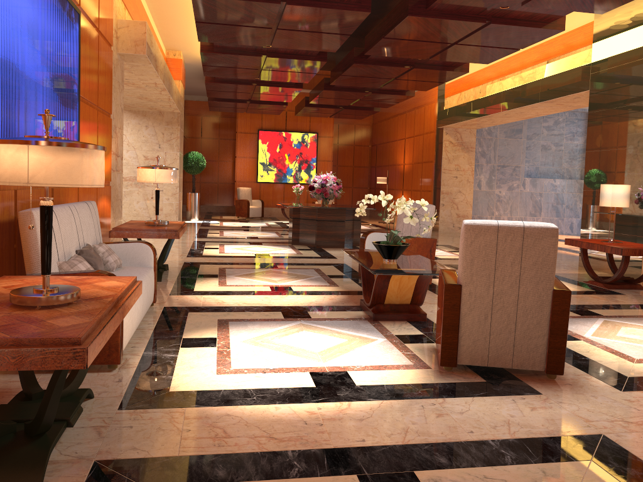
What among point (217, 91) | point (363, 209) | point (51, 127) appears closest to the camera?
point (51, 127)

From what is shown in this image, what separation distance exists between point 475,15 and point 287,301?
4.44m

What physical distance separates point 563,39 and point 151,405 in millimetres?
9141

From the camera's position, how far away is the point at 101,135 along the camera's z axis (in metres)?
6.08

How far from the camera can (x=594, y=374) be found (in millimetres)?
3533

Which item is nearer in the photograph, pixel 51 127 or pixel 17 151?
pixel 17 151

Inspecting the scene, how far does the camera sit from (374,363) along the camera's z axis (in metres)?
3.60

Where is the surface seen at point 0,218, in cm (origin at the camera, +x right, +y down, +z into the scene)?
(-192, 0, 333)

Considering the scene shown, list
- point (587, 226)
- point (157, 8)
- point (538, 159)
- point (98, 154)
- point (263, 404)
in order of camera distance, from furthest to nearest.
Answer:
point (538, 159) → point (157, 8) → point (587, 226) → point (263, 404) → point (98, 154)

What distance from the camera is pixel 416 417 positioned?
2.78 metres

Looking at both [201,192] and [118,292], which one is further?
[201,192]

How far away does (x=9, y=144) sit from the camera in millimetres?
2079

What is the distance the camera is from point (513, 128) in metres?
14.9

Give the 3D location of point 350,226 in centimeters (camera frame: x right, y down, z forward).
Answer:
(55, 14, 1046)

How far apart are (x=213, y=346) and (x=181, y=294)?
185 cm

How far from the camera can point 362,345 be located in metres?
3.99

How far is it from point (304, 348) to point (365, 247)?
2.91 metres

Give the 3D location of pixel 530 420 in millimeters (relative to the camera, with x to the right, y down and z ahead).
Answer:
(1046, 1010, 2780)

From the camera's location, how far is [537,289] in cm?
330

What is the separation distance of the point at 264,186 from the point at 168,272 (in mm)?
11652

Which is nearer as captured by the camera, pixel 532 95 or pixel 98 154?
pixel 98 154

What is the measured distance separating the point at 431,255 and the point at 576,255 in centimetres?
527

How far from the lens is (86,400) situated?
2846 millimetres
